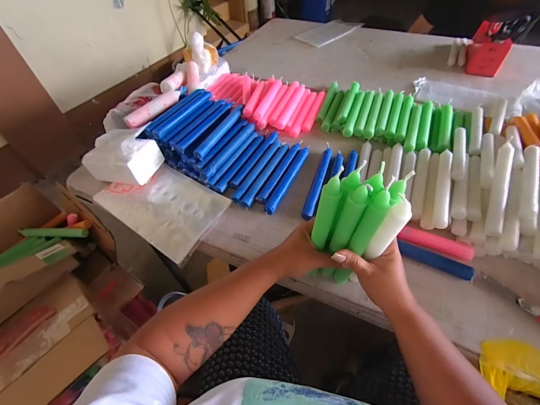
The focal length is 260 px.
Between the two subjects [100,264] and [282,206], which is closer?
[282,206]

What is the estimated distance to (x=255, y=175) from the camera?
556mm

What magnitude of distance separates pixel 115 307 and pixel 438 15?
1.78m

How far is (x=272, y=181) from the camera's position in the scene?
0.54 m

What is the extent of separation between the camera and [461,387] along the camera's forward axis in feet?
0.92

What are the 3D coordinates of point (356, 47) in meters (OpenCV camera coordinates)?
(0.338, -0.601, 1.014)

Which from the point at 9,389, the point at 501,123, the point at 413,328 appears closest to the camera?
the point at 413,328

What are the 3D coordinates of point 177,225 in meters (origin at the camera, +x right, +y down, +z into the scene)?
(-0.177, 0.044, 0.497)

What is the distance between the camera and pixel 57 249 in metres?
0.66

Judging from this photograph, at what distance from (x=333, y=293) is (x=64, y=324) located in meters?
0.52

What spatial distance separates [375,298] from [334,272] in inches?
3.93

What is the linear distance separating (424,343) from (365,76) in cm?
84.8

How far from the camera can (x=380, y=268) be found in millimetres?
334

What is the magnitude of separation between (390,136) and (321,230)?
0.39 meters

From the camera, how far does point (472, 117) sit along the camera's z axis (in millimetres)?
654

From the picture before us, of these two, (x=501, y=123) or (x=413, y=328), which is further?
(x=501, y=123)

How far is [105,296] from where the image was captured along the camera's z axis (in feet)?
2.39

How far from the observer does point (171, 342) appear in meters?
0.32

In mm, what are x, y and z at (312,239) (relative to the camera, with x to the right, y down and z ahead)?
(60, 52, 366)

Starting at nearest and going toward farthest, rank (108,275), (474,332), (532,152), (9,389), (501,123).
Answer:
(474,332) < (9,389) < (532,152) < (501,123) < (108,275)

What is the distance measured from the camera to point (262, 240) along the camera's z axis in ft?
1.58

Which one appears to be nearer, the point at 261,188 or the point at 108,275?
the point at 261,188

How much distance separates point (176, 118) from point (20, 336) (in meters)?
0.55
